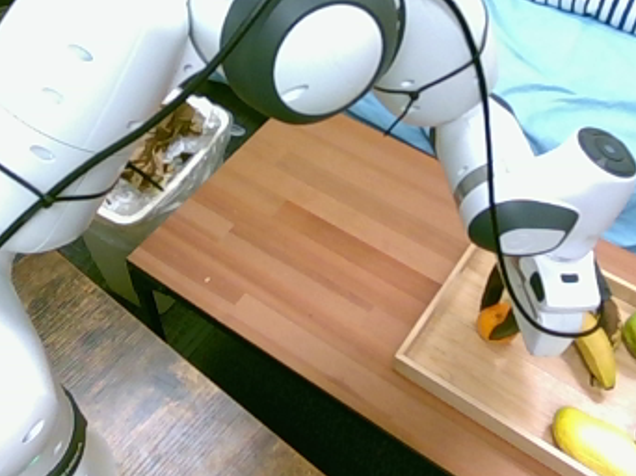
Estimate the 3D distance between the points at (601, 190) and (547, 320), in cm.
17.4
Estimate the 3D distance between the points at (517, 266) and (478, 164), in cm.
20.4
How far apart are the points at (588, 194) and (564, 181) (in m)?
0.029
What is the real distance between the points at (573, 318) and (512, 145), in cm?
21.4
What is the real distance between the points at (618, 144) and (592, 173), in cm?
5.4
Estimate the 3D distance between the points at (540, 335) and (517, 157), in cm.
22.3
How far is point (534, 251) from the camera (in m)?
0.767
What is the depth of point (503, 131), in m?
0.795
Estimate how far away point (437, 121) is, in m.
0.577
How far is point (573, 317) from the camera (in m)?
0.829
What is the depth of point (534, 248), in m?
0.761
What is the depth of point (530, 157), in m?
0.782
